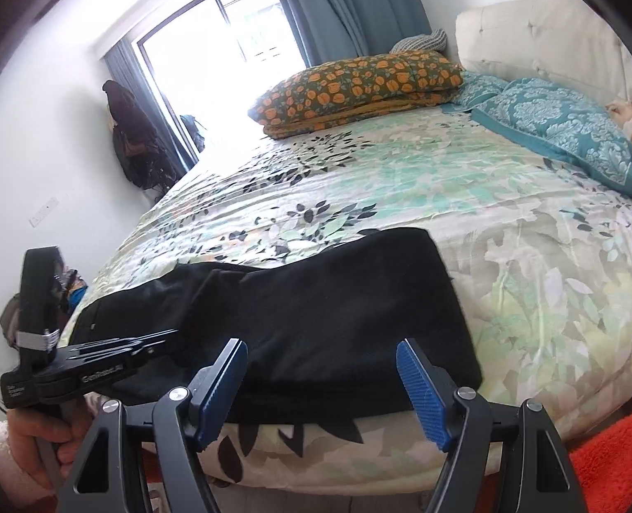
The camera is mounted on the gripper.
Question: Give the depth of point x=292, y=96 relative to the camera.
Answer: 91.8 cm.

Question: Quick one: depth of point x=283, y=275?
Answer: 27.2 cm.

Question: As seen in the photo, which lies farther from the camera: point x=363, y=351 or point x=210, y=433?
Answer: Point x=363, y=351.

